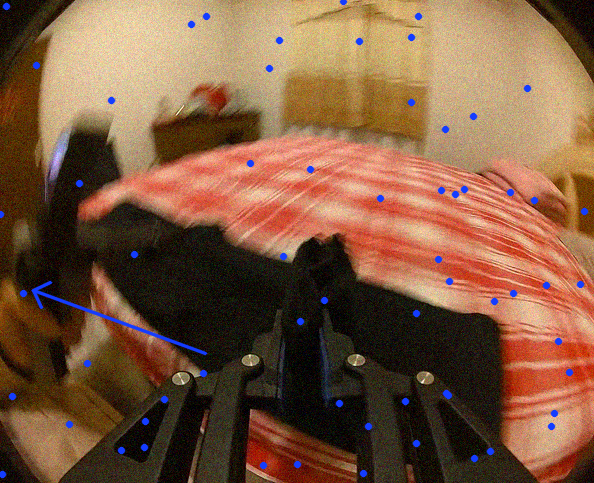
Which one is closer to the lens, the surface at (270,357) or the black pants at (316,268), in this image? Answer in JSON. {"answer": "surface at (270,357)"}
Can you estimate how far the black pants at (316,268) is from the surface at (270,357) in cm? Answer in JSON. {"answer_cm": 8.9}
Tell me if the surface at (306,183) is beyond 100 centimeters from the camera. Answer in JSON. {"answer": false}
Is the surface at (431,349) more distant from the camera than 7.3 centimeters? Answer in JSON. {"answer": true}
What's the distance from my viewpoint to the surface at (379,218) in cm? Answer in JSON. {"answer_cm": 38.2}
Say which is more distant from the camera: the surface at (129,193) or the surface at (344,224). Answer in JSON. {"answer": "surface at (129,193)"}
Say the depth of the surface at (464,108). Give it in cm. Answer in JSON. {"answer_cm": 136.6}
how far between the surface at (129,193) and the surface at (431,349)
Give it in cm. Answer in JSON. {"answer_cm": 61.7}
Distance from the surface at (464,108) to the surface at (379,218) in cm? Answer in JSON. {"answer_cm": 215.5}
